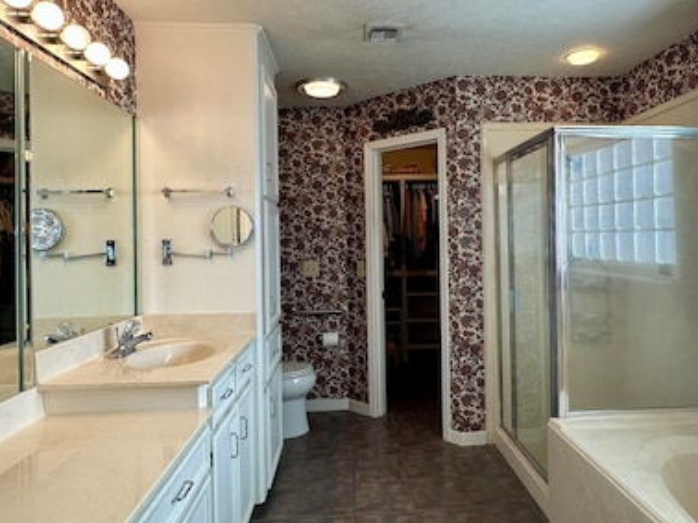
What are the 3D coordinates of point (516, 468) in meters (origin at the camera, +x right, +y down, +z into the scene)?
(0.97, 1.18, 2.68)

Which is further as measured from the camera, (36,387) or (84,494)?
(36,387)

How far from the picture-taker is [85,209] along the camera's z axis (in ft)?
6.40

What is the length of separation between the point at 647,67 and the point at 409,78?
146 centimetres

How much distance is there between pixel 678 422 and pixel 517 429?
92 cm

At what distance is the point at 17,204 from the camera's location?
152cm

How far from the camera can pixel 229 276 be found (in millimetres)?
2326

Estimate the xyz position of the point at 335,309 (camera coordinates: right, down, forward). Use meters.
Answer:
(-0.09, 0.36, 3.70)

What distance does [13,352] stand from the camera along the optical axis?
1.51 metres

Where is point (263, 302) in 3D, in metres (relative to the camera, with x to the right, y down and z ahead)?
(-0.43, 0.20, 2.42)

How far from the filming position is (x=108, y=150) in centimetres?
208

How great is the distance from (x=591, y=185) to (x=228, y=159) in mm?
1817

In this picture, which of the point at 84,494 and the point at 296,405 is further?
the point at 296,405

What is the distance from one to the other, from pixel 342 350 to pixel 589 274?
2023 mm

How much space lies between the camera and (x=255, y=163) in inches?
90.3

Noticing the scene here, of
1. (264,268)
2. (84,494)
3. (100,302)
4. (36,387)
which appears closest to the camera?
(84,494)

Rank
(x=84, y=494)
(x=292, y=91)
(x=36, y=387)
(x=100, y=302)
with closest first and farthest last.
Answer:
1. (x=84, y=494)
2. (x=36, y=387)
3. (x=100, y=302)
4. (x=292, y=91)

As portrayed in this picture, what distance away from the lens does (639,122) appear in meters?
2.73

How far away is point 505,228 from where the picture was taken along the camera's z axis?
2.94m

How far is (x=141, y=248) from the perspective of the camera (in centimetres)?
233

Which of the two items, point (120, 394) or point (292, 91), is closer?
point (120, 394)

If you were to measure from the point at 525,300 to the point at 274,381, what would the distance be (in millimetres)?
1540

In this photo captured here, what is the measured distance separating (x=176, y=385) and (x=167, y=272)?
896mm
